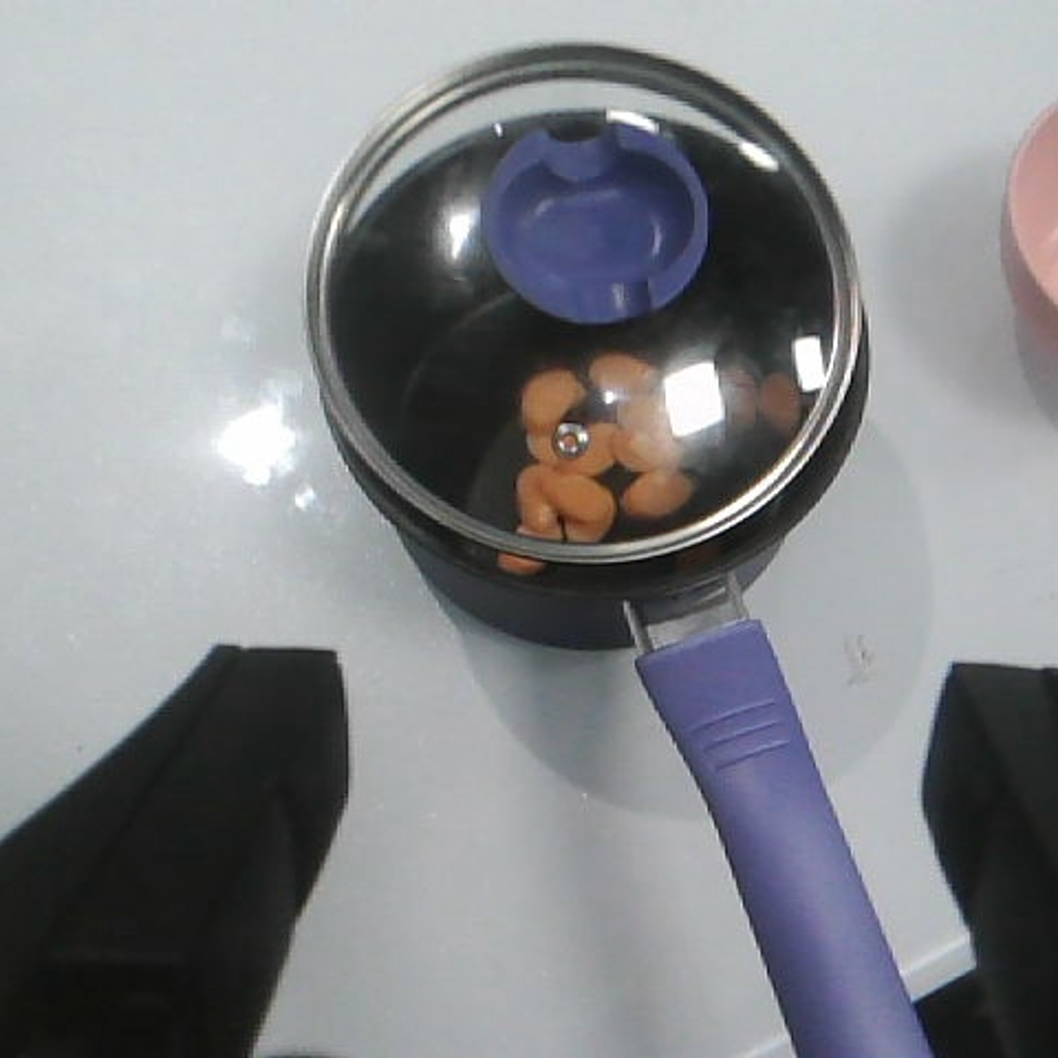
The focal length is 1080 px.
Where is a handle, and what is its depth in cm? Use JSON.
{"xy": [715, 684], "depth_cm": 29.3}
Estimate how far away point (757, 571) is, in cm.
36.1
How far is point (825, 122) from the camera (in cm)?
48.7
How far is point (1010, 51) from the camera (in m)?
0.507
